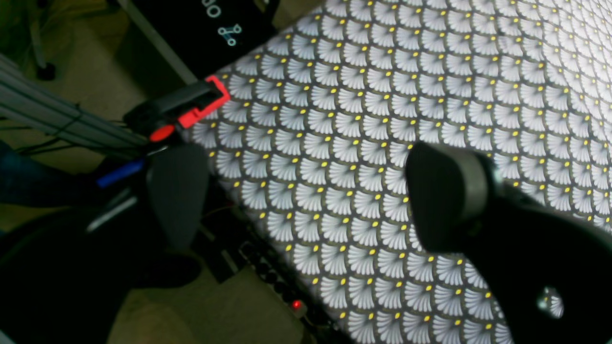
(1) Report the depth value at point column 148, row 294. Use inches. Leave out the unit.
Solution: 38
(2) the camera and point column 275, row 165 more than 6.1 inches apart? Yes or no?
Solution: Yes
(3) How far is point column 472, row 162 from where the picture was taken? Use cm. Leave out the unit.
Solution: 6
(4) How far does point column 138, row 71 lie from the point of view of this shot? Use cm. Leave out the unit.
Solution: 107
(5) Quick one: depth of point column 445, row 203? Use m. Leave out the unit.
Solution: 0.07
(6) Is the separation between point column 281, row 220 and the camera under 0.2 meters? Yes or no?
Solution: No
